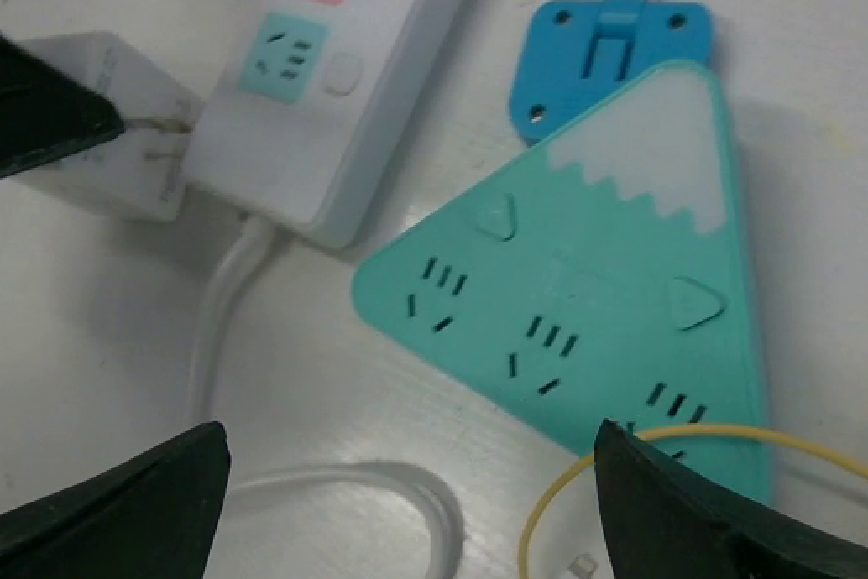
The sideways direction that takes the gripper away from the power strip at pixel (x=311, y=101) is right.
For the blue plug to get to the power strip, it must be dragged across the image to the left.
